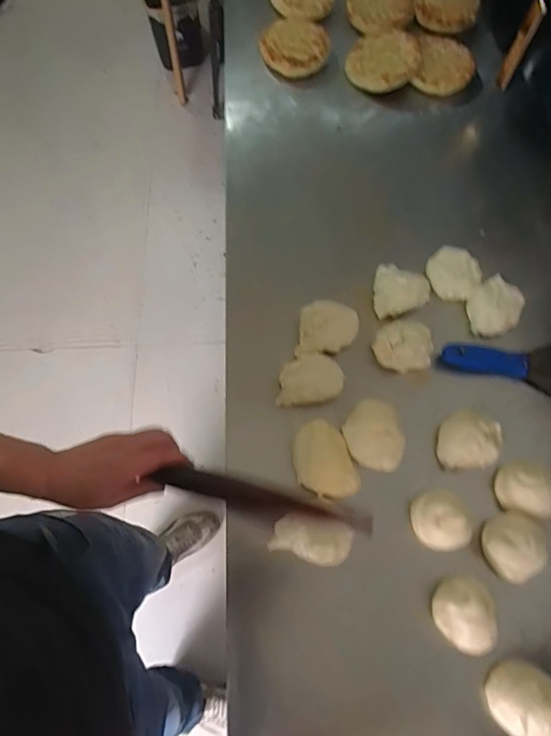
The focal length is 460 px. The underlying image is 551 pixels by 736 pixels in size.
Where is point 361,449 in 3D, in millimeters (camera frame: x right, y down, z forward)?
(113, 107, 608)

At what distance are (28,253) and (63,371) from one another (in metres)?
0.595

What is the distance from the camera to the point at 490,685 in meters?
0.515

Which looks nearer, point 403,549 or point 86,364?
point 403,549

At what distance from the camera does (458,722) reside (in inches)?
24.49

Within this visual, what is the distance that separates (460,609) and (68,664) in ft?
1.326

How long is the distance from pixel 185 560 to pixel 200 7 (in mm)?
2065

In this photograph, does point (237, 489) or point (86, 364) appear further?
point (86, 364)

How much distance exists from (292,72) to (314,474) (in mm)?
729

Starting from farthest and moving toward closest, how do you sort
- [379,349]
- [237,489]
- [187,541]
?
[187,541]
[379,349]
[237,489]

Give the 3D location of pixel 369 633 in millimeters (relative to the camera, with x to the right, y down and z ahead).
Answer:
(158, 442, 773)

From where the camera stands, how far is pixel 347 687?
0.729 m

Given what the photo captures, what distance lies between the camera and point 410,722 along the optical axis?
655 millimetres

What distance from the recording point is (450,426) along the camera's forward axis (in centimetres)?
60.9

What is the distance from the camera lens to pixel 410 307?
0.684m

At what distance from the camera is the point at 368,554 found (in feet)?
2.782

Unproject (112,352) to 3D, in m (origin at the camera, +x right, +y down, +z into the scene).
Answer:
(-0.606, -0.057, 1.719)

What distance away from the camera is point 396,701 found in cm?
68.4

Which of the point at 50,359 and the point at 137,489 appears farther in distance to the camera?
the point at 50,359

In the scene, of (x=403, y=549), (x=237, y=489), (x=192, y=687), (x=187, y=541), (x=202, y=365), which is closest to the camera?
(x=237, y=489)

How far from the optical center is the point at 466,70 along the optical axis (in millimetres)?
844

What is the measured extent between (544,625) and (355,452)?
0.291 m

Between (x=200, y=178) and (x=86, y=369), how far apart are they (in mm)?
845
